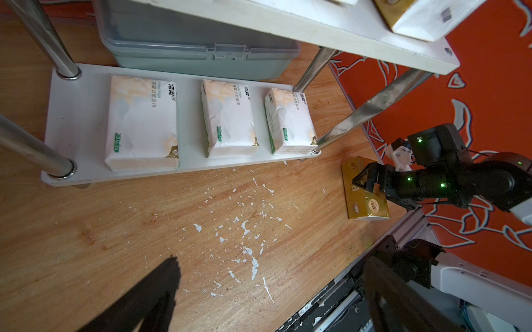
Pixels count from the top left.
the grey-blue plastic box at (195,43) forward distance from tips along the approach axis: 363 millimetres
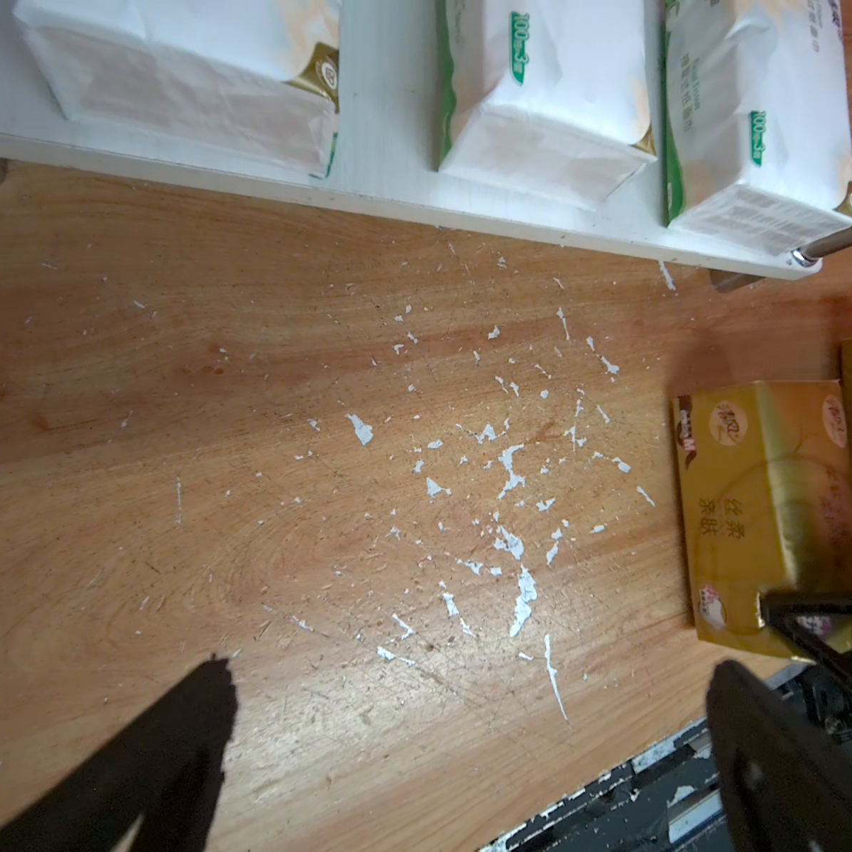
the gold tissue box at (764,503) forward distance from tips along the approach axis: 170 millimetres
